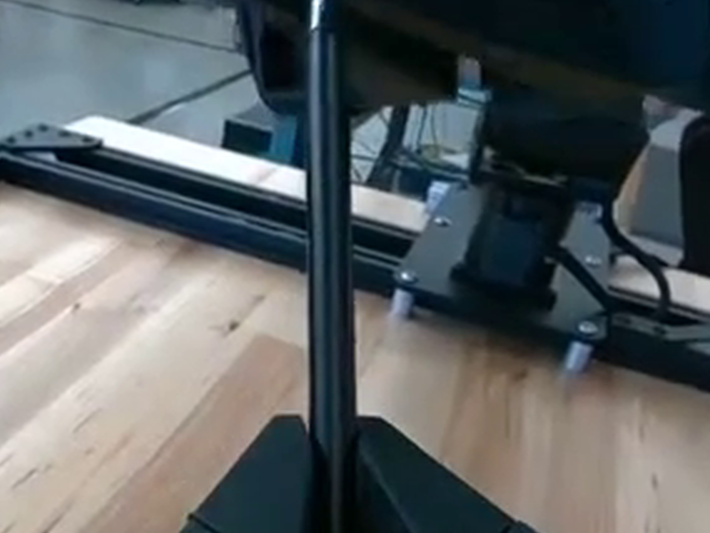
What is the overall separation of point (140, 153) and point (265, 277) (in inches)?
7.26

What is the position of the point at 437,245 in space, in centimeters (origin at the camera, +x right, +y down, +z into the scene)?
(5.2, -1.3, 54.5)

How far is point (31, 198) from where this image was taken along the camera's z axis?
21.97 inches

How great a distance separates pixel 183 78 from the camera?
3.633m

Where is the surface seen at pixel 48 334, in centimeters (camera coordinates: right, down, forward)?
(-16.1, 3.6, 40.8)

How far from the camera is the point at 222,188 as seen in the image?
1.913 ft

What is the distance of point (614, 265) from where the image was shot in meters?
0.595

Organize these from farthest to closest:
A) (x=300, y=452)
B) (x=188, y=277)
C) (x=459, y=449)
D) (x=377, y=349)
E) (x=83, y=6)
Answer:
1. (x=83, y=6)
2. (x=188, y=277)
3. (x=377, y=349)
4. (x=459, y=449)
5. (x=300, y=452)

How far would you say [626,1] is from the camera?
0.498 ft

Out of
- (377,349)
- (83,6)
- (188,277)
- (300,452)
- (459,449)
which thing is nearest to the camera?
(300,452)

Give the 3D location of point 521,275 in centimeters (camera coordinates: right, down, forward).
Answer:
(9.7, 0.6, 49.4)

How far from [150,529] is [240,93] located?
3.389 m

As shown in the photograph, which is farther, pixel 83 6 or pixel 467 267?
pixel 83 6

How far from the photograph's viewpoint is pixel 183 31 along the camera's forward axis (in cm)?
425.7

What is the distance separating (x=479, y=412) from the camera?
16.72 inches

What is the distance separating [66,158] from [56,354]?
245 millimetres

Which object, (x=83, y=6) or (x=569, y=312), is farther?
(x=83, y=6)

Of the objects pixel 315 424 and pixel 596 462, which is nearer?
pixel 315 424

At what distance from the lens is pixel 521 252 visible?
0.490 m

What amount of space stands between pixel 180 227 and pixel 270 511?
489mm

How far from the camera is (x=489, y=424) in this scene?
415mm

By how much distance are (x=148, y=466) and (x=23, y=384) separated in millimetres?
81

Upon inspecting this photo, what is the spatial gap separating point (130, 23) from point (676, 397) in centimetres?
423.9
